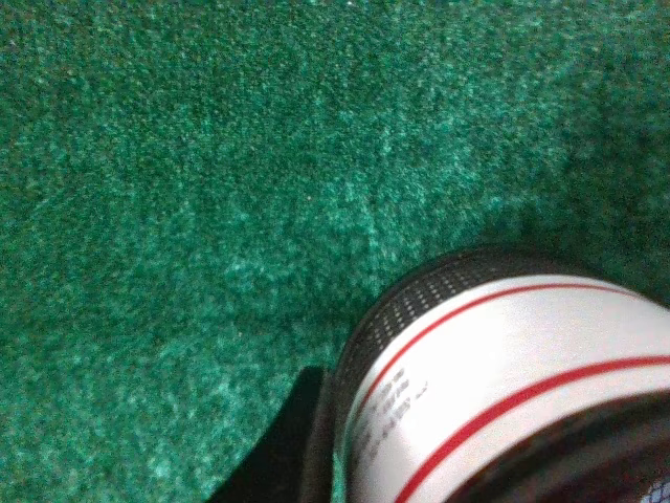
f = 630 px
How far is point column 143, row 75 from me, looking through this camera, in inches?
7.8 inches.
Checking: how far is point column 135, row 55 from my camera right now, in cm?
19.6 centimeters.
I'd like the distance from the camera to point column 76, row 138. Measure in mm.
203 millimeters.
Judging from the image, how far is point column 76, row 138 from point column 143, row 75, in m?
0.030 meters.
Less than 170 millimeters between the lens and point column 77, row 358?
No.
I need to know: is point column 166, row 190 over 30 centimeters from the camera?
No.
